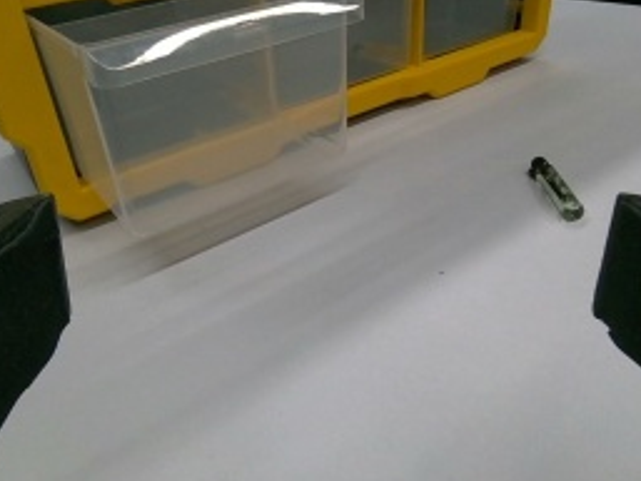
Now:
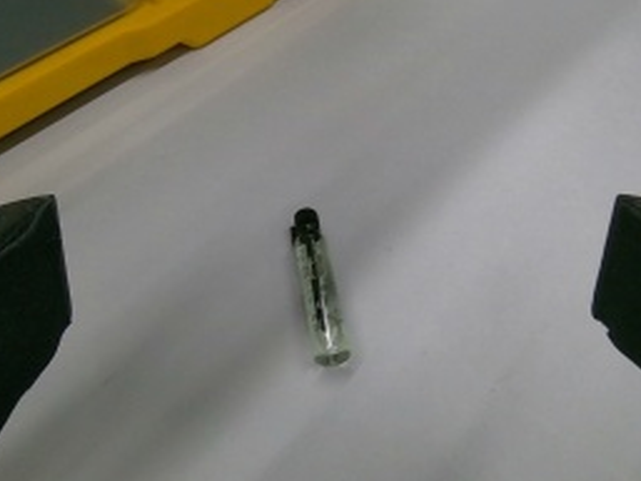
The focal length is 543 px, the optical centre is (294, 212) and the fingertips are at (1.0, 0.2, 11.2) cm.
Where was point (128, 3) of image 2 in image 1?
[401, 64]
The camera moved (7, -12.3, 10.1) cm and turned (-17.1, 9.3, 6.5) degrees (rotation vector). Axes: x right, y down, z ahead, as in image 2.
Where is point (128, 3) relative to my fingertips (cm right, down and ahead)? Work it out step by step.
Same point in image 1: (401, 64)
Lens distortion: small
Without the rotation = (401, 64) rotated by (17.1, -9.3, -6.5) degrees = (290, -135)
Shift in x = 290 − 128 = 162 px
Pixels from centre = 290 − 294 = -4 px
Depth = (focal length × move right − pixels from centre × move ahead) ÷ shift = (543 × 7 − (-4) × 10.1) ÷ 162 = (3801 − (-40.4)) ÷ 162 = 3841.4 ÷ 162 = 23.7 cm
Right of the camera = (x − centre x) × depth ÷ focal length = (128 − 294) × 23.7 ÷ 543 = -7.2 cm
Down from the camera = (y − centre y) × depth ÷ focal length = (3 − 212) × 23.7 ÷ 543 = -9.1 cm
Offset = (right, down, depth) − fingertips = (-7.2, -9.1, 23.7) − (1.0, 0.2, 11.2) = (-8.2, -9.3, 12.5) cm
If I closed now, would that point be between the fingertips? no
